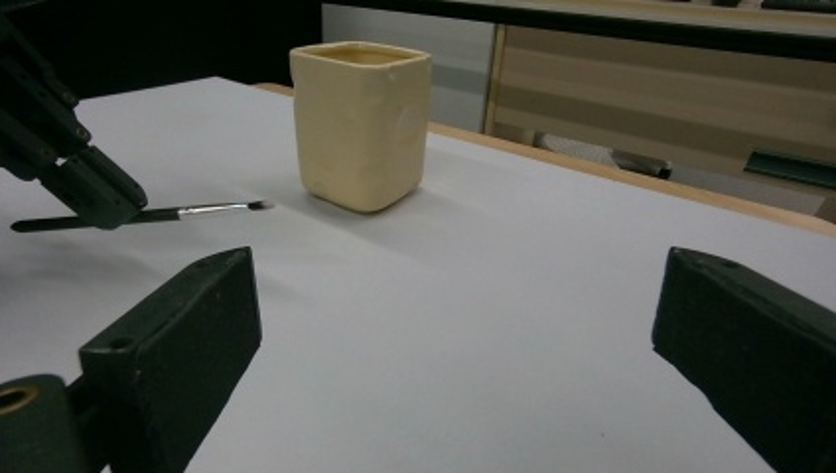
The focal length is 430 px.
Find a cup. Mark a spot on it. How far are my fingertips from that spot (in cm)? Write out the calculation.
Where the fingertips would meet: pixel (451, 261), depth ≈ 11.2 cm
Cup: pixel (361, 81), depth ≈ 26.8 cm
Ahead = object depth - fingertip depth = 26.8 - 11.2 = 15.6 cm
Right of the fingertips ≈ -4.4 cm
Down from the fingertips ≈ -10.3 cm
Distance = sqrt(ahead^2 + right^2 + down^2) = sqrt(15.6^2 + (-4.4)^2 + (-10.3)^2) = 19.2 cm
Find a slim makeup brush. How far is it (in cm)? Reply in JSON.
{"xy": [172, 213], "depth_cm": 24.2}
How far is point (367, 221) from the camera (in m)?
0.321
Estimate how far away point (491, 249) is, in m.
0.298
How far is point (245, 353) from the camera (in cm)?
8.7
